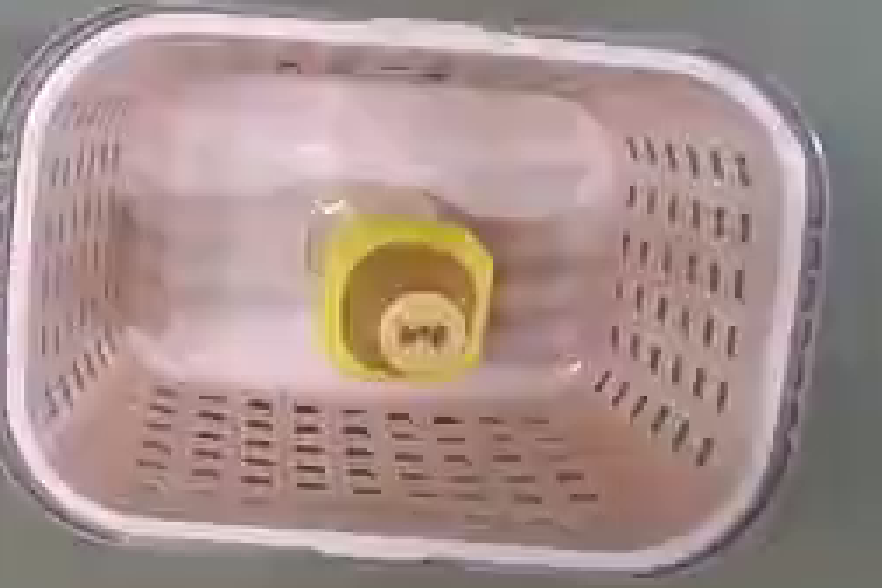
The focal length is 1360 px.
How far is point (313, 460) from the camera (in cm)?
58.3
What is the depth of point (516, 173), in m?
0.650
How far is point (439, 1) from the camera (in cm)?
64.7
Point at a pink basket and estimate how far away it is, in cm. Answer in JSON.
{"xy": [635, 180], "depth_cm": 62.5}
